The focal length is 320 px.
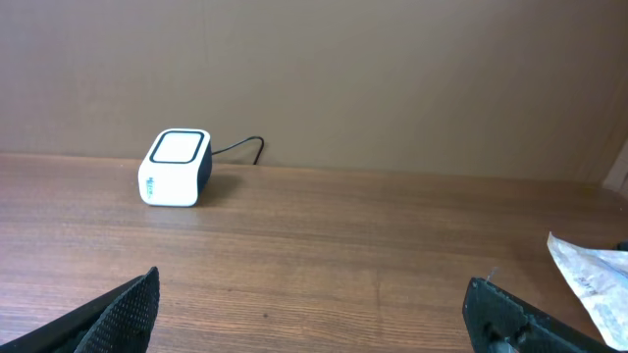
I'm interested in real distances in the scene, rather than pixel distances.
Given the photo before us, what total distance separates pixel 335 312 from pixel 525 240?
30.7 cm

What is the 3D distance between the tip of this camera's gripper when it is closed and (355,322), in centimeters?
24.6

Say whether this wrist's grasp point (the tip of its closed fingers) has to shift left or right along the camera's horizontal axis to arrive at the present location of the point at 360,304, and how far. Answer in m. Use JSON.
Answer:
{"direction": "right", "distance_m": 0.052}

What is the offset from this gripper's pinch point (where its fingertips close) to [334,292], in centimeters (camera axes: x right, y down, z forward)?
(2.5, 9.2, 24.9)

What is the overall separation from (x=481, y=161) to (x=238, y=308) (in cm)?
53.5

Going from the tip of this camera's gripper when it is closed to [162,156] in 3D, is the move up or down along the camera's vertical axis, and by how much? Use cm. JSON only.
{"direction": "up", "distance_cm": 6.4}

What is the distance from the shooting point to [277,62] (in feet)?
1.856

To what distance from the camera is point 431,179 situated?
610 millimetres

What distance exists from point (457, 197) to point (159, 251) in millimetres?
474

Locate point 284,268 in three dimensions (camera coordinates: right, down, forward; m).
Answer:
(-0.032, 0.110, 0.376)

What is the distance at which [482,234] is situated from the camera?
17.81 inches

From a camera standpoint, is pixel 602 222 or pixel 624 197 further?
pixel 624 197

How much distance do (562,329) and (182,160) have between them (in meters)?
0.496

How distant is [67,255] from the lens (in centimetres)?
38.1

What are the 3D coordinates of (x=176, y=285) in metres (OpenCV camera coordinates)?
(-0.147, 0.120, 0.345)

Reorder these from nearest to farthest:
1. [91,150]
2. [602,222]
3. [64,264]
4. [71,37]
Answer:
1. [64,264]
2. [602,222]
3. [71,37]
4. [91,150]

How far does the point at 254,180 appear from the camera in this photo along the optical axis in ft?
1.913

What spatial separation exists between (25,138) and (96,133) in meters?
0.157

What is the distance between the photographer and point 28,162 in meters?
0.617

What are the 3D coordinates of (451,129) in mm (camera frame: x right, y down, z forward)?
(267, -86, 602)

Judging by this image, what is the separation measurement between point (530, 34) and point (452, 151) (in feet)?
0.751

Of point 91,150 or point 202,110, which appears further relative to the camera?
point 91,150

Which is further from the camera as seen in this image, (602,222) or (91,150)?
(91,150)

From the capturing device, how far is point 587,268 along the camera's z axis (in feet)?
1.035

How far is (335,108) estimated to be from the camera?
1.956 feet

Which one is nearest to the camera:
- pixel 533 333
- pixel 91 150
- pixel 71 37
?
pixel 533 333

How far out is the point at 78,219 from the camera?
45.3cm
